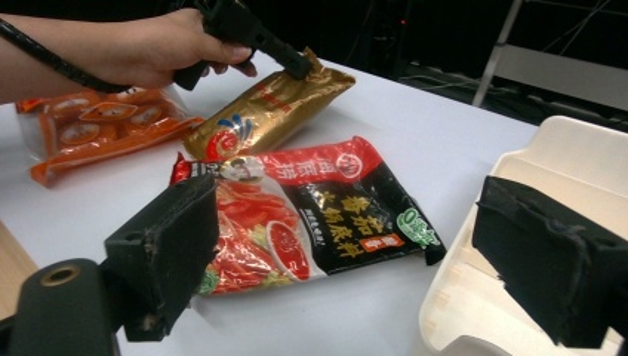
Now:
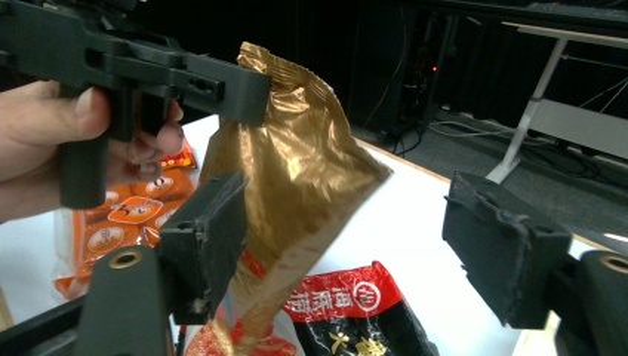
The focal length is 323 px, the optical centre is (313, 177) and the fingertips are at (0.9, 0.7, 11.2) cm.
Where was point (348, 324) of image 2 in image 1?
[333, 185]
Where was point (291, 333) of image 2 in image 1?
[278, 190]
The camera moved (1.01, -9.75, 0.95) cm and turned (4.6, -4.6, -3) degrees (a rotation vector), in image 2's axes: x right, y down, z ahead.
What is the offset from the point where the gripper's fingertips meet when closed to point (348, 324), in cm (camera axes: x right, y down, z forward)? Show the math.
In image 1: (333, 185)
Lens distortion: small
With the camera's turn undone = (333, 185) rotated by (-4.6, 4.6, 3) degrees = (358, 213)
Shift in y = 213 − 324 = -111 px
Pixels from centre = 213 − 177 = 36 px
Depth = (focal length × move down − pixels from centre × move ahead) / shift = (323 × (-9.75) − 36 × 0.95) / (-111) = (-3149.25 − 34.2) / (-111) = -3183.45 / (-111) = 28.7 cm
Right of the camera = (x − centre x) × depth / focal length = (348 − 313) × 28.7 / 323 = 3.1 cm
Down from the camera = (y − centre y) × depth / focal length = (324 − 177) × 28.7 / 323 = 13.1 cm
From the fingertips = (right, down, depth) − fingertips = (3.1, 13.1, 28.7) − (0.9, 0.7, 11.2) = (2.2, 12.4, 17.5) cm
Is that point where the fingertips would close? no
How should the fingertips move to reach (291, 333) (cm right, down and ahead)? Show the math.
In image 1: (278, 190)
Lens distortion: small
With the camera's turn undone = (278, 190) rotated by (-4.6, 4.6, 3) degrees = (303, 215)
Shift in y = 215 − 333 = -118 px
Pixels from centre = 215 − 177 = 38 px
Depth = (focal length × move down − pixels from centre × move ahead) / shift = (323 × (-9.75) − 38 × 0.95) / (-118) = (-3149.25 − 36.1) / (-118) = -3185.35 / (-118) = 27.0 cm
Right of the camera = (x − centre x) × depth / focal length = (291 − 313) × 27.0 / 323 = -1.8 cm
Down from the camera = (y − centre y) × depth / focal length = (333 − 177) × 27.0 / 323 = 13.0 cm
From the fingertips = (right, down, depth) − fingertips = (-1.8, 13.0, 27.0) − (0.9, 0.7, 11.2) = (-2.7, 12.3, 15.8) cm
Is that point where the fingertips would close? no
